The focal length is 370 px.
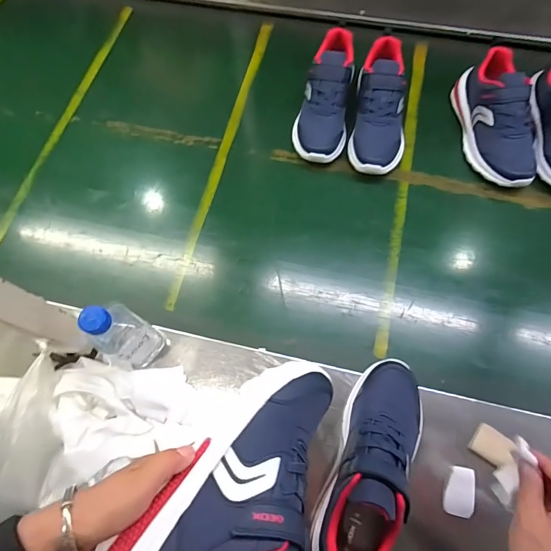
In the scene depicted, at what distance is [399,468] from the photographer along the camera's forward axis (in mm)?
413

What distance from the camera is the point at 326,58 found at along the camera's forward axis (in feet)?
2.159

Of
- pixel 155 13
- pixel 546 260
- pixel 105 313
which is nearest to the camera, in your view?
pixel 105 313

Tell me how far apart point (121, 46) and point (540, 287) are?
1227mm

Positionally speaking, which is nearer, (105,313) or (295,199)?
(105,313)

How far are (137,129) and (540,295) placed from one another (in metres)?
0.788

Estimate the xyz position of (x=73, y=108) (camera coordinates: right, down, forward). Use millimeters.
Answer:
(-420, -348, 785)

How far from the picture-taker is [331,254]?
0.652 metres

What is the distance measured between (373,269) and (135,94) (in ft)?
3.312

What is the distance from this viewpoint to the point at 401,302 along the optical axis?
0.609 metres

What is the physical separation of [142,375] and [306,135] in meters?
0.496

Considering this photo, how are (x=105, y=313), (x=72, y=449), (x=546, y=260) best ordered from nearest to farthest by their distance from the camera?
(x=105, y=313) → (x=72, y=449) → (x=546, y=260)

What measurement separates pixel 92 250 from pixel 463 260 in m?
0.636

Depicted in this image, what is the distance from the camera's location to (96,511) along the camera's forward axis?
26.7cm

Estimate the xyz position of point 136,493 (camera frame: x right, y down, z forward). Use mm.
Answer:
(-104, 162, 278)

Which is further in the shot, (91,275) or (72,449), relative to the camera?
(91,275)

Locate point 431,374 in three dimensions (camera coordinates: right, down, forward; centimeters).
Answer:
(23.8, 15.1, 56.8)

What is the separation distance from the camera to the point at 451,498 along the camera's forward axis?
0.474 metres

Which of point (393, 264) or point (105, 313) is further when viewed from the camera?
point (393, 264)

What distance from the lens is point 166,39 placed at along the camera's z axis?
114.3cm

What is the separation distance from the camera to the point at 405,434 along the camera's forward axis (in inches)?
17.76

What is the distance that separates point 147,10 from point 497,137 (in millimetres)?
1000

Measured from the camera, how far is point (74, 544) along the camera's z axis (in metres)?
0.260
